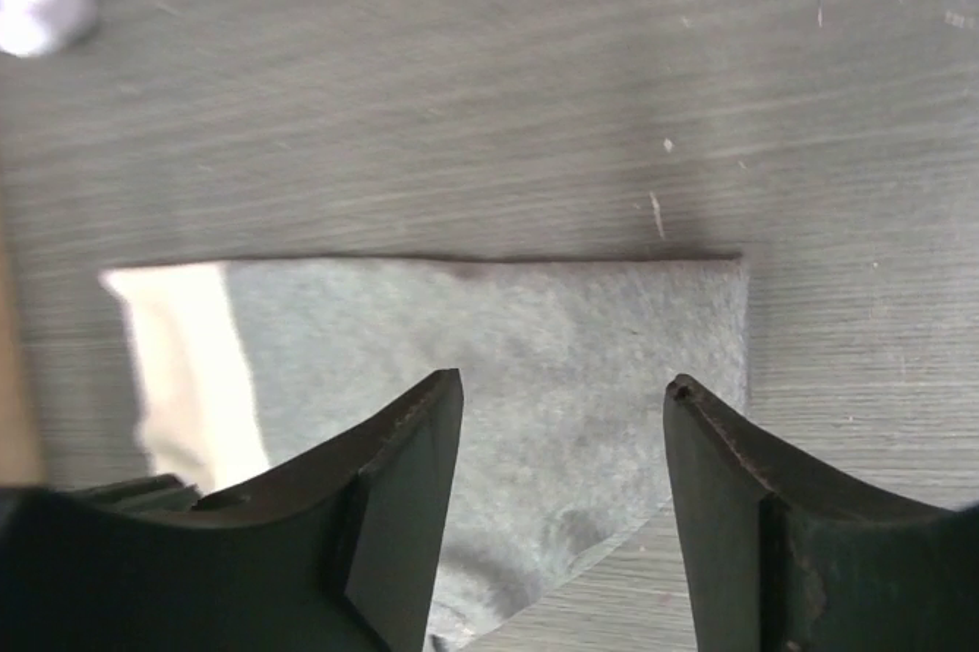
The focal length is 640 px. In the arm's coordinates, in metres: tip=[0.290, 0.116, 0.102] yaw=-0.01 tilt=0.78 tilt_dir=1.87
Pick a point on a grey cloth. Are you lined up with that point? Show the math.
Grey cloth: pixel (567, 336)
Spot straight below the gripper: (632, 325)
Error right in the image: about -0.027 m
Error up in the image: about -0.006 m
Image right, in the arm's axes = (cos(yaw), sin(yaw)) = (cos(-0.01), sin(-0.01)) = (1.000, -0.010)
Image up, in the arm's axes = (-sin(yaw), cos(yaw)) = (0.010, 1.000)
Move = error right * image right + error up * image up = -0.027 * (1.000, -0.010) + (-0.006) * (0.010, 1.000) = (-0.027, -0.006) m
Goal = tip + move = (0.290, 0.116) + (-0.027, -0.006) = (0.263, 0.110) m
Distance to move = sqrt((-0.027)^2 + (-0.006)^2) = 0.028 m
Lined up (within 0.02 m)? 0.028 >= 0.02, so no
